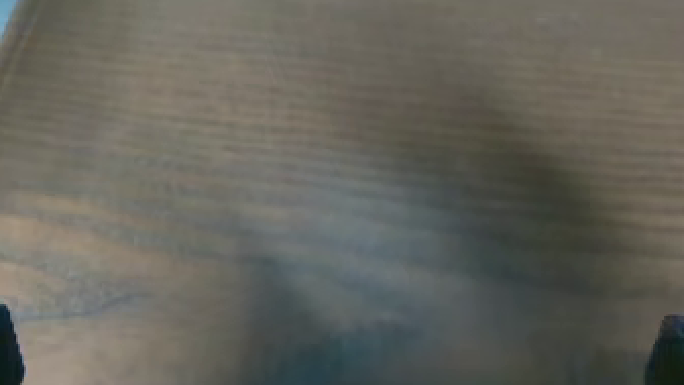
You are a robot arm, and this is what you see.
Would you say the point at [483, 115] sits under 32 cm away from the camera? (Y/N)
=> Y
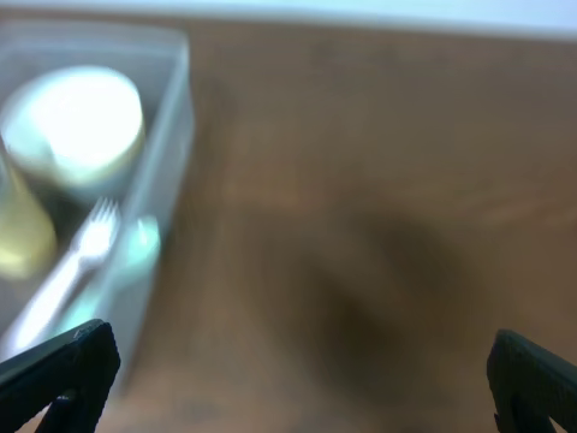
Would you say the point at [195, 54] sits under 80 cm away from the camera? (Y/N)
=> Y
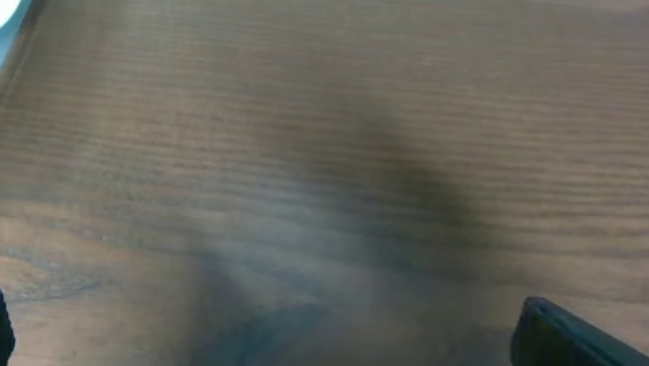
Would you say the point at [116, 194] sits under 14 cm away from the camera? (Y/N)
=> N
